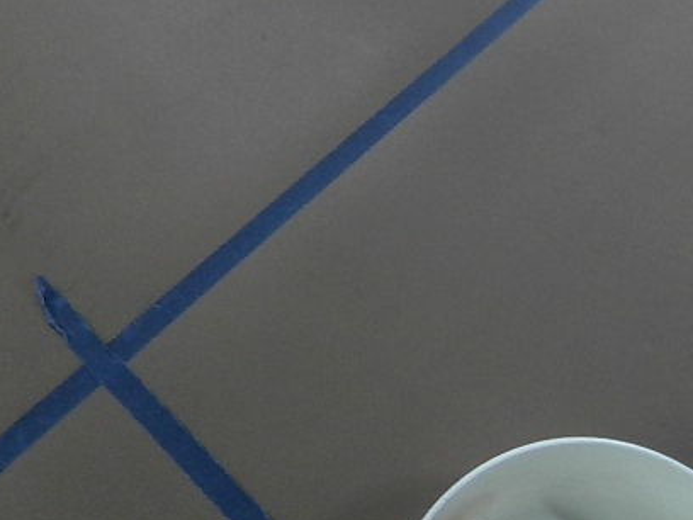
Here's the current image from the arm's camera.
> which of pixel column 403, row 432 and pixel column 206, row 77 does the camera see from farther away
Pixel column 206, row 77.
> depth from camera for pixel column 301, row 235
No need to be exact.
About 295 mm.
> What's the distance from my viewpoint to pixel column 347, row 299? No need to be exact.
About 286 mm.
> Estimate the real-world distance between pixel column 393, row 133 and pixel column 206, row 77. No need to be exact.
About 79 mm.
